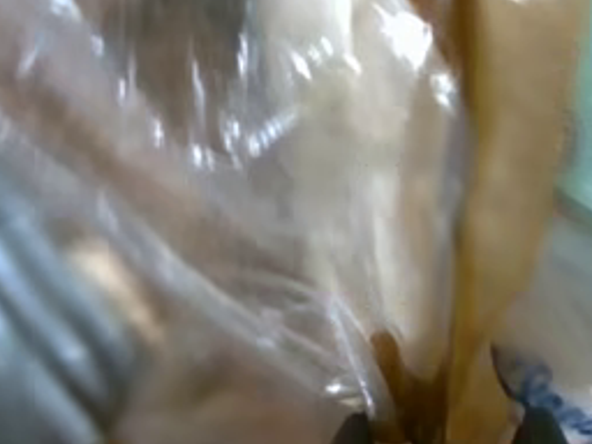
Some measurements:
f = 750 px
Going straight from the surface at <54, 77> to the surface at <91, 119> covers 1.0 centimetres.
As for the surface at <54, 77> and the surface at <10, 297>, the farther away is the surface at <10, 297>.
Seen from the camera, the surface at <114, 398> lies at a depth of 17.9 centimetres.
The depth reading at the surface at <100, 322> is 17.1 centimetres.
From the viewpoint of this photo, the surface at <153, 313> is 16.4 centimetres away.
